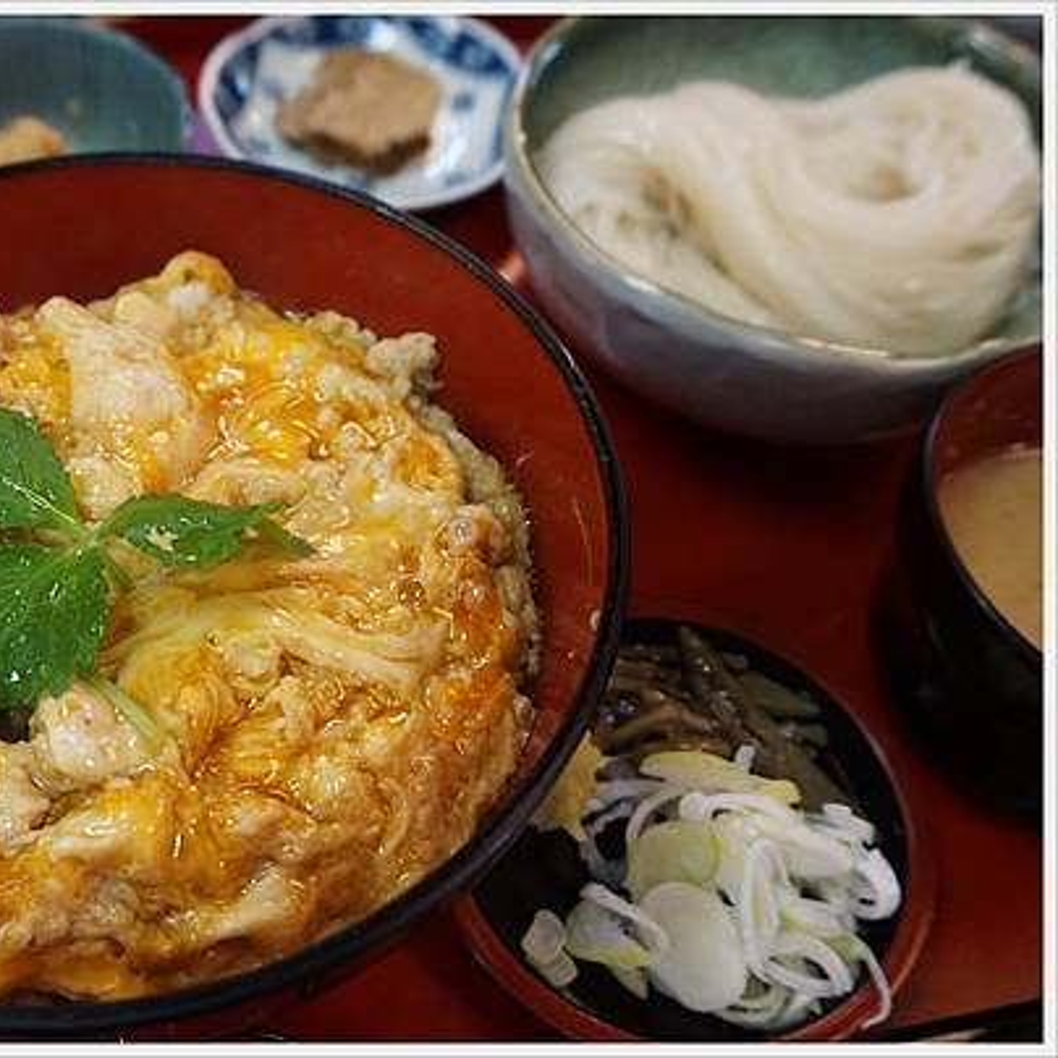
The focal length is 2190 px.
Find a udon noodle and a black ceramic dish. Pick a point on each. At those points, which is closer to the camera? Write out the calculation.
Udon noodle: pixel (815, 205), depth ≈ 49.1 cm
Black ceramic dish: pixel (564, 881), depth ≈ 41.0 cm
Comparison: 41.0 < 49.1
Answer: black ceramic dish
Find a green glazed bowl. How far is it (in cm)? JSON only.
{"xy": [692, 331], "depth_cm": 43.9}
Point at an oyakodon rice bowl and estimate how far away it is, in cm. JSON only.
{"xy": [189, 676], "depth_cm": 35.4}
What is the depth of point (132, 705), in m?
0.352
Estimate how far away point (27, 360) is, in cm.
39.7
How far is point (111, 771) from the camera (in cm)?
34.5
